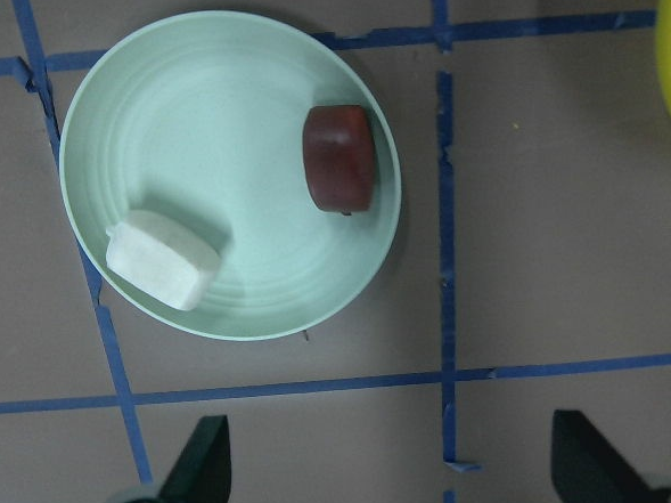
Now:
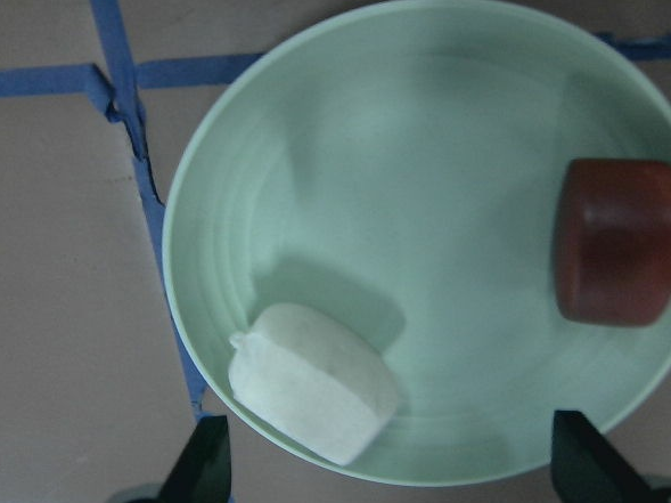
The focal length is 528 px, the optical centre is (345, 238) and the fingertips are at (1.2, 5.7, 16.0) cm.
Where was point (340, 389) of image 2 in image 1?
[173, 254]
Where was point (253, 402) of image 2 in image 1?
[119, 268]
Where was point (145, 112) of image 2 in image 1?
[52, 86]
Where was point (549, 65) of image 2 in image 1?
[292, 50]
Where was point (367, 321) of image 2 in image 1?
[206, 225]
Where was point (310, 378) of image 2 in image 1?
[154, 248]
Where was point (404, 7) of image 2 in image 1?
[195, 16]
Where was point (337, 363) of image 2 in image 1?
[173, 240]
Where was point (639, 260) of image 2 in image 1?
[340, 163]
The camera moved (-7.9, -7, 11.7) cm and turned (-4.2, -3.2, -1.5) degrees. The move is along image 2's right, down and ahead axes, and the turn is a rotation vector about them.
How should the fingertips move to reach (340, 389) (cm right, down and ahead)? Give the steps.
Match in image 1: (173, 254)
Lens distortion: small
Without the rotation = (173, 254) rotated by (4.2, 3.2, 1.5) degrees = (205, 211)
Parallax in y = 211 - 389 = -178 px
Pixels from centre = 211 - 238 = -27 px
Depth = (focal length * move down - pixels from centre * move ahead) / parallax = (528 * (-7) - (-27) * 11.7) / (-178) = (-3696 - (-315.9)) / (-178) = -3380.1 / (-178) = 19.0 cm
Right of the camera = (x - centre x) * depth / focal length = (340 - 345) * 19.0 / 528 = -0.2 cm
Down from the camera = (y - centre y) * depth / focal length = (389 - 238) * 19.0 / 528 = 5.4 cm
From the fingertips = (right, down, depth) - fingertips = (-0.2, 5.4, 19.0) - (1.2, 5.7, 16.0) = (-1.4, -0.3, 3.0) cm
Between the fingers? no
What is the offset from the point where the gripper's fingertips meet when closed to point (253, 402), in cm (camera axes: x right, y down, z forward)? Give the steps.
Match in image 1: (119, 268)
Lens distortion: small
Without the rotation = (119, 268) rotated by (4.2, 3.2, 1.5) degrees = (153, 224)
Parallax in y = 224 - 402 = -178 px
Pixels from centre = 224 - 238 = -14 px
Depth = (focal length * move down - pixels from centre * move ahead) / parallax = (528 * (-7) - (-14) * 11.7) / (-178) = (-3696 - (-163.8)) / (-178) = -3532.2 / (-178) = 19.8 cm
Right of the camera = (x - centre x) * depth / focal length = (253 - 345) * 19.8 / 528 = -3.5 cm
Down from the camera = (y - centre y) * depth / focal length = (402 - 238) * 19.8 / 528 = 6.2 cm
From the fingertips = (right, down, depth) - fingertips = (-3.5, 6.2, 19.8) - (1.2, 5.7, 16.0) = (-4.7, 0.5, 3.8) cm
Between the fingers? no
